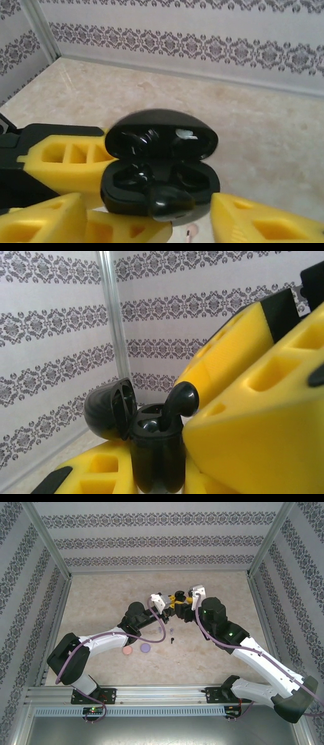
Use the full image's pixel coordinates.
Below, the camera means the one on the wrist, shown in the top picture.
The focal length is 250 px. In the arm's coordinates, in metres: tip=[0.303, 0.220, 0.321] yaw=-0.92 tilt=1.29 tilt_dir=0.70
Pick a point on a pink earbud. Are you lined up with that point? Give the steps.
Pink earbud: pixel (191, 235)
Spot straight below the gripper: (148, 205)
Error right in the image ≈ 0.014 m
Error up in the image ≈ 0.105 m (measured parallel to the ground, though from here the point appears below the landing spot)
Image right, in the arm's axes = (cos(yaw), sin(yaw)) = (cos(-0.92), sin(-0.92)) = (0.606, -0.796)
Image up, in the arm's axes = (-sin(yaw), cos(yaw)) = (0.796, 0.606)
Move = error right × image right + error up × image up = 0.014 × (0.606, -0.796) + 0.105 × (0.796, 0.606) = (0.092, 0.052) m
Goal = tip + move = (0.303, 0.220) + (0.092, 0.052) = (0.395, 0.272) m
Length of the move = √(0.092² + 0.052²) = 0.106 m
Lined up (within 0.02 m)? 0.106 ≥ 0.02, so no
